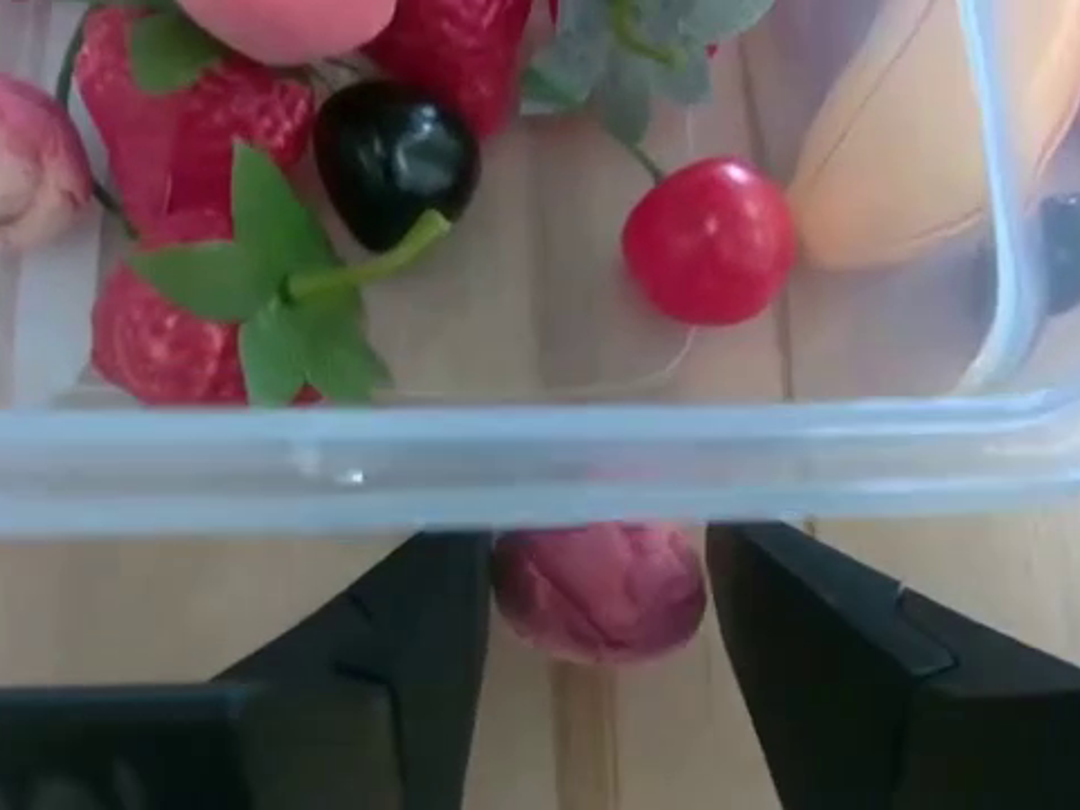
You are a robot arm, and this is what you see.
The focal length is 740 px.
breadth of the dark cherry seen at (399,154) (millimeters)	22
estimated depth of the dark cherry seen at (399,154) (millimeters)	104
